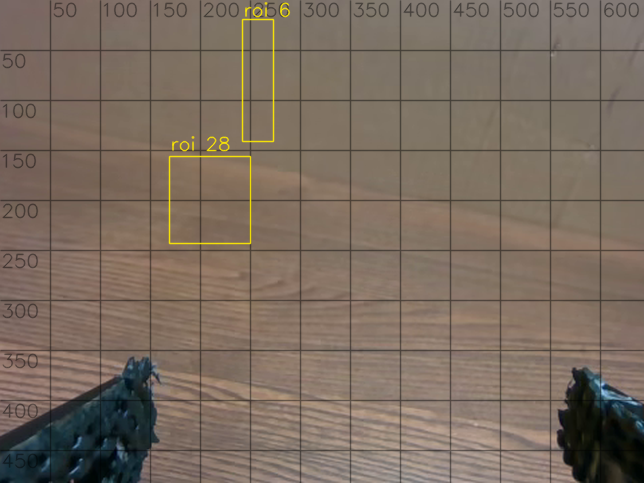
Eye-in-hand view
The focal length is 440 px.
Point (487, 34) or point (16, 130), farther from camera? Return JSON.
{"answer": "point (16, 130)"}
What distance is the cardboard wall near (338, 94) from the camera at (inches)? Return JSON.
{"answer_in": 22.4}
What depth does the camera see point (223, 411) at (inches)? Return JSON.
{"answer_in": 11.1}
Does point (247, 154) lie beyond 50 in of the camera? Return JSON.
{"answer": false}
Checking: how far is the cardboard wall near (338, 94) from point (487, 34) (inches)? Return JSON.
{"answer_in": 7.8}
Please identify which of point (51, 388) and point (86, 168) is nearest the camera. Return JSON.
{"answer": "point (51, 388)"}
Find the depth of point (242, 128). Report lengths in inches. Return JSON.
{"answer_in": 23.8}
